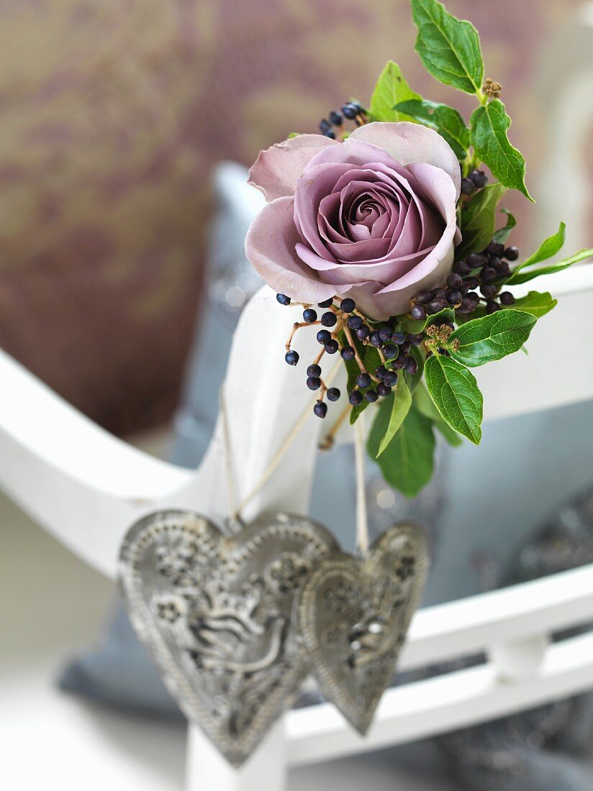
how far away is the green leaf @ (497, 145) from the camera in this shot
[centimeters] 44.0 centimeters.
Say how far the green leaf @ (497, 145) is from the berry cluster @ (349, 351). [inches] 3.2 inches
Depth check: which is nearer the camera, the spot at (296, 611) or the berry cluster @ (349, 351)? The berry cluster @ (349, 351) is in front.
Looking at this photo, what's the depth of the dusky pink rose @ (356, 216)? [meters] Roughly 0.423 meters from the viewpoint.
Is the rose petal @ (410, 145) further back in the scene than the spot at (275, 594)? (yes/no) no
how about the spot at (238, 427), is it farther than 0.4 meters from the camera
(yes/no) yes
